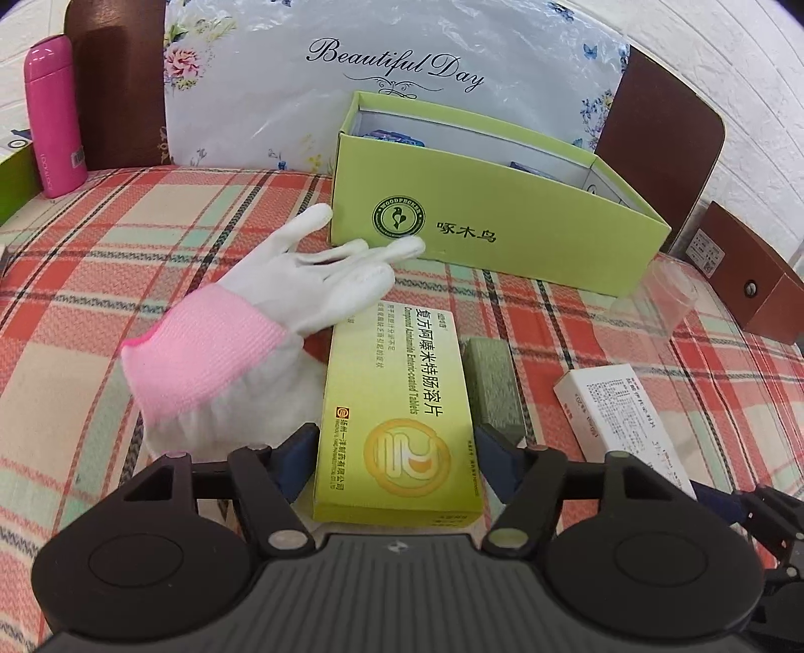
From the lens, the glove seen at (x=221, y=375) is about 0.14 m away.
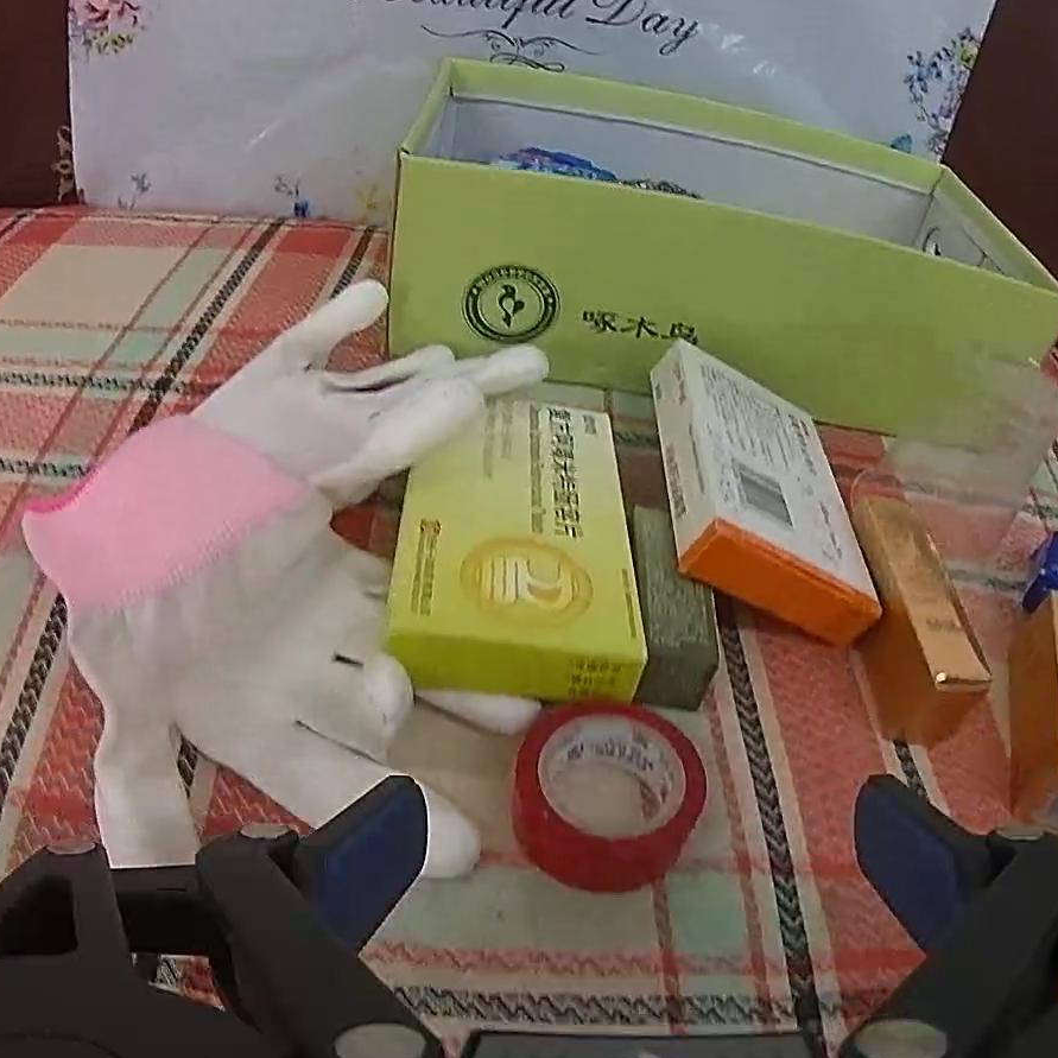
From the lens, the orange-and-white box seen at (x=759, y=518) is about 0.26 m away.
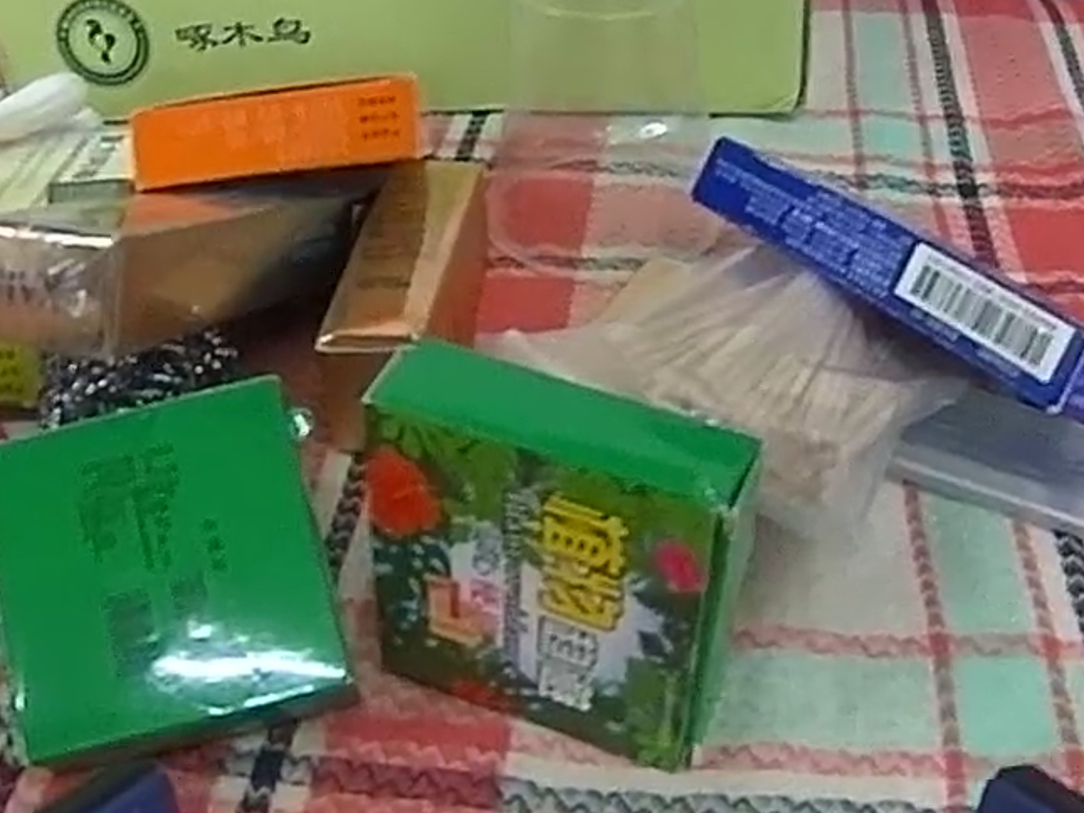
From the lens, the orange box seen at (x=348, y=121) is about 0.27 m away.
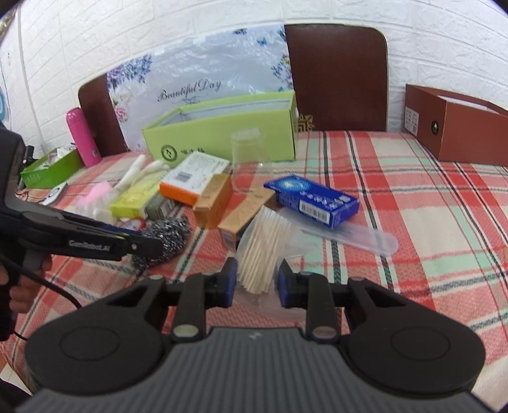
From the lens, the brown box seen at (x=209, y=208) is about 0.27 m away.
